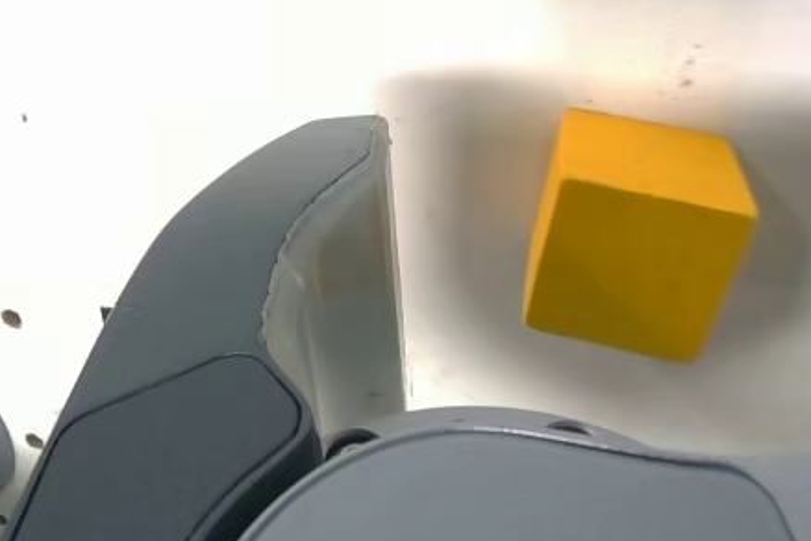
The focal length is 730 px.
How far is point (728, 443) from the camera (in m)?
0.221
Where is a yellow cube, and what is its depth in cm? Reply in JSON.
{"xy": [639, 232], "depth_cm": 15.0}
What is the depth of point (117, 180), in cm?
22.6
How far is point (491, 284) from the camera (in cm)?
21.3
